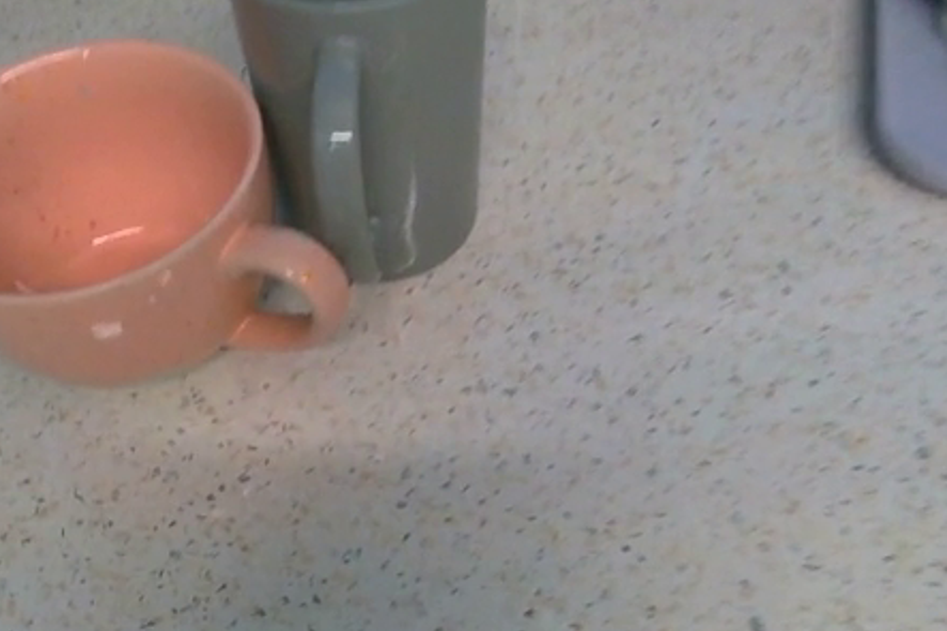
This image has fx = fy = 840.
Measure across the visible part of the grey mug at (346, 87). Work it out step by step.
Physical size ≈ 7.4 cm
Endpoints: (253, 87), (482, 87)
Size in the image = 482 - 253 = 229 px
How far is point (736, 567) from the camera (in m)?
0.25
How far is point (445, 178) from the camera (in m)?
0.29
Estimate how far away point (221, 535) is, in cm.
26.5
